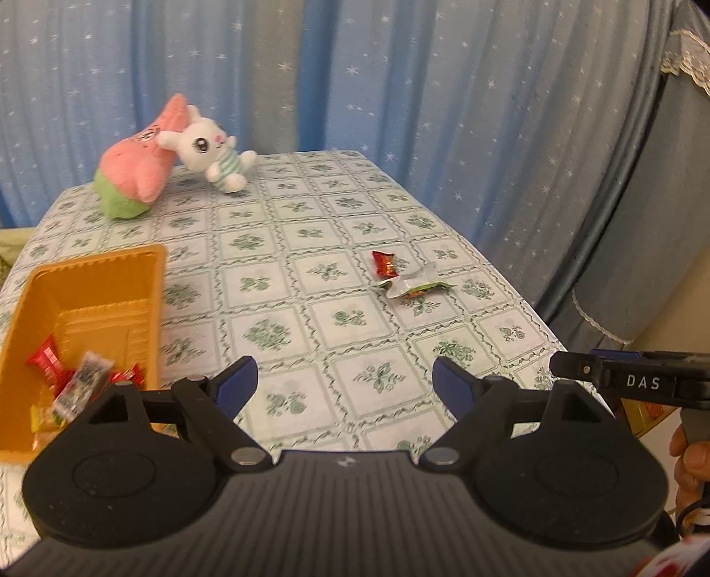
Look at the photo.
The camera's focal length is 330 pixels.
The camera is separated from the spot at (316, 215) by 560 mm.
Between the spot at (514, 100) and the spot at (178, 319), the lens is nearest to the spot at (178, 319).
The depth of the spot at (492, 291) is 464 mm.
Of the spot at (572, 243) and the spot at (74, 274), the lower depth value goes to the spot at (74, 274).
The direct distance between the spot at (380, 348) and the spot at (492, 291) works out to 214 mm.
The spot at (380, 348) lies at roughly 370 mm from the camera.
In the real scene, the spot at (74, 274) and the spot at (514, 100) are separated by 1077 mm, point to point.
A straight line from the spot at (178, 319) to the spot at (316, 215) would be 294 mm long.
